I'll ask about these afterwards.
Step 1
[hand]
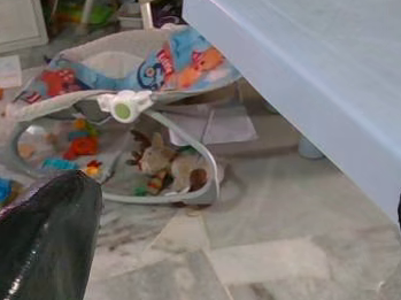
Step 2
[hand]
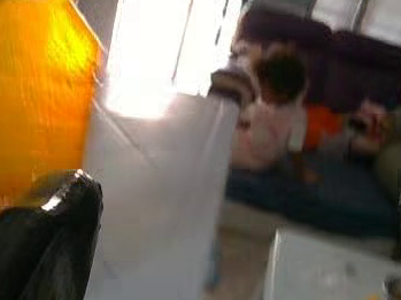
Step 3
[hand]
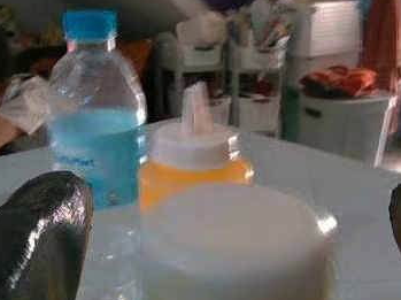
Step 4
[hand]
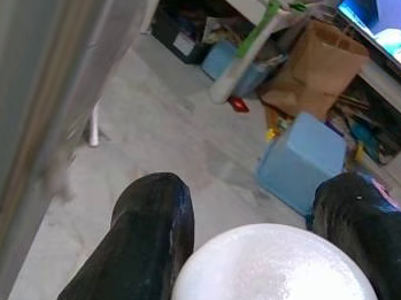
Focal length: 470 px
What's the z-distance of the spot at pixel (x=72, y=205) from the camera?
Looks like 1.05 metres.

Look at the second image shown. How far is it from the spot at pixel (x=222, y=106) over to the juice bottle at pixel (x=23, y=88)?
Approximately 0.50 metres.

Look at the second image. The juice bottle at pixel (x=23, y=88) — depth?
Maybe 0.24 metres.

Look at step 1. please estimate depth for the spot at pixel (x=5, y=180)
It's about 1.22 metres away.

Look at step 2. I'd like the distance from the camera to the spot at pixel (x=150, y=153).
Close to 0.50 metres.

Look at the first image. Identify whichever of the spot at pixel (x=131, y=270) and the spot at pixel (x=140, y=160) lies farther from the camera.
The spot at pixel (x=140, y=160) is further.

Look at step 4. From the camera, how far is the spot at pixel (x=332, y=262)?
Estimated at 0.07 metres.

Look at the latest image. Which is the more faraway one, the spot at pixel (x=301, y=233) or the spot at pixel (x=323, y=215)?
The farther one is the spot at pixel (x=323, y=215).

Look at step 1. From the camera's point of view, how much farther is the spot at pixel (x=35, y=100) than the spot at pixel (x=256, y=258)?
0.17 metres, approximately.

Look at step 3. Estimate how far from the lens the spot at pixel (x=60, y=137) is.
The depth is 0.29 metres.

